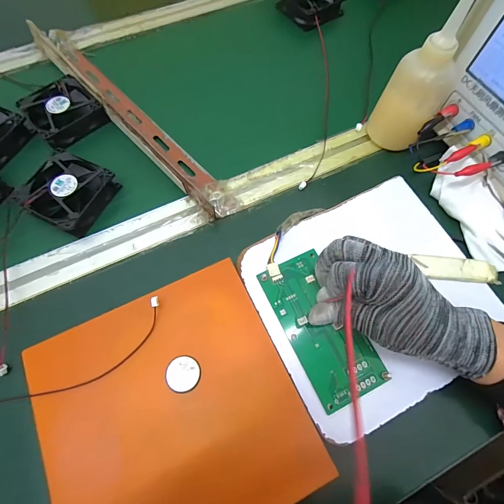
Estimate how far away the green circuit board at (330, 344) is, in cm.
28.1
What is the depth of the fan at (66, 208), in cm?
34.4
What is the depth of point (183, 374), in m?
0.258
